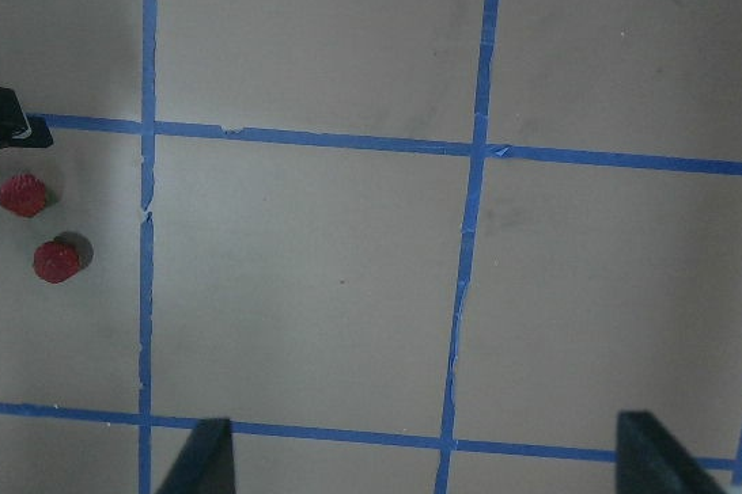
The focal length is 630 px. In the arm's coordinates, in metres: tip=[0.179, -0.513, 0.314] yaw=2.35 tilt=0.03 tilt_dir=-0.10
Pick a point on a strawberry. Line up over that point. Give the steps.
Strawberry: pixel (22, 194)
Where the gripper would land: (401, 228)
Offset right in the image ≈ -0.270 m
Offset up in the image ≈ 0.034 m
Image right, in the arm's axes = (cos(yaw), sin(yaw)) = (cos(2.35), sin(2.35)) = (-0.703, 0.711)
Image up, in the arm's axes = (-sin(yaw), cos(yaw)) = (-0.711, -0.703)
Move = offset right · image right + offset up · image up = -0.270 · (-0.703, 0.711) + 0.034 · (-0.711, -0.703) = (0.166, -0.216) m
Goal = tip + move = (0.179, -0.513) + (0.166, -0.216) = (0.345, -0.729) m
Length of the move = √(0.166² + (-0.216)²) = 0.272 m
Already lined up (within 0.02 m)? 0.272 ≥ 0.02, so no
